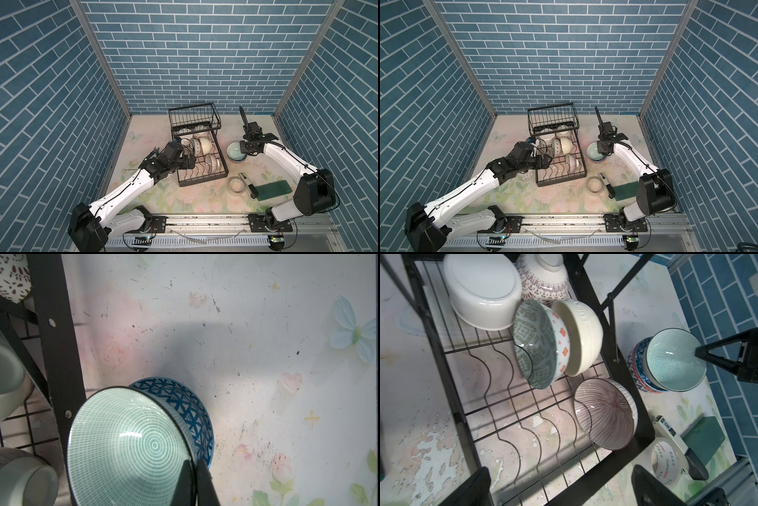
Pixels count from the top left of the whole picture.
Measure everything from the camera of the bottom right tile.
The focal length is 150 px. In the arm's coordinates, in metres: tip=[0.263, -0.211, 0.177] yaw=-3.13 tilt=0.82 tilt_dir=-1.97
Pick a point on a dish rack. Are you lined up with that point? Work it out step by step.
Dish rack: at (604, 470)
Going straight down, the gripper lands at: (518, 447)
Offset right in the image ≈ 0.132 m
Offset up in the image ≈ -0.036 m
Image right, in the arm's axes = (cos(yaw), sin(yaw)) = (cos(-3.13), sin(-3.13)) = (-1.000, -0.012)
Image up, in the arm's axes = (-sin(yaw), cos(yaw)) = (0.012, -1.000)
Move = offset right × image right + offset up × image up = 0.132 × (-1.000, -0.012) + (-0.036) × (0.012, -1.000) = (-0.132, 0.034) m
New position = tip + move = (0.263, -0.211) + (-0.132, 0.034) = (0.131, -0.177) m
Length of the move = √((-0.132)² + 0.034²) = 0.136 m
Lined up (within 0.02 m)? 0.136 ≥ 0.02, so no
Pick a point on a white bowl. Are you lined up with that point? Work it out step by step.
White bowl: at (482, 287)
Going straight down, the gripper lands at: (518, 447)
Offset right in the image ≈ -0.073 m
Offset up in the image ≈ 0.199 m
Image right, in the arm's axes = (cos(yaw), sin(yaw)) = (cos(-3.13), sin(-3.13)) = (-1.000, -0.012)
Image up, in the arm's axes = (-sin(yaw), cos(yaw)) = (0.012, -1.000)
Move = offset right × image right + offset up × image up = -0.073 × (-1.000, -0.012) + 0.199 × (0.012, -1.000) = (0.075, -0.198) m
New position = tip + move = (0.263, -0.211) + (0.075, -0.198) = (0.338, -0.409) m
Length of the move = √(0.075² + (-0.198)²) = 0.212 m
Lined up (within 0.02 m)? 0.212 ≥ 0.02, so no
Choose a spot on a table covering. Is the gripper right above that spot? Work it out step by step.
Table covering: at (430, 448)
Going straight down, the gripper lands at: (518, 447)
Offset right in the image ≈ -0.119 m
Offset up in the image ≈ 0.003 m
Image right, in the arm's axes = (cos(yaw), sin(yaw)) = (cos(-3.13), sin(-3.13)) = (-1.000, -0.012)
Image up, in the arm's axes = (-sin(yaw), cos(yaw)) = (0.012, -1.000)
Move = offset right × image right + offset up × image up = -0.119 × (-1.000, -0.012) + 0.003 × (0.012, -1.000) = (0.119, -0.002) m
New position = tip + move = (0.263, -0.211) + (0.119, -0.002) = (0.382, -0.213) m
Length of the move = √(0.119² + (-0.002)²) = 0.119 m
Lined up (within 0.02 m)? 0.119 ≥ 0.02, so no
